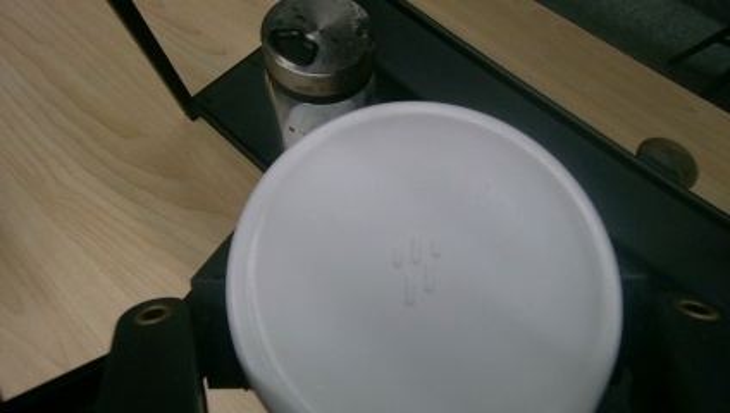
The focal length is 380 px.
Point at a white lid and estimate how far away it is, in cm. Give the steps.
Pixel: (424, 291)
Endpoints: (231, 258), (613, 258)
Span in the image = 613 − 231 = 382 px
Physical span ≈ 7.3 cm
Distance = focal length × physical span ÷ span in the image = 380 × 7.3 ÷ 382 = 7.3 cm
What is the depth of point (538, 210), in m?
0.075
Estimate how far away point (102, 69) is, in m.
0.306
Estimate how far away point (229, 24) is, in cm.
33.3
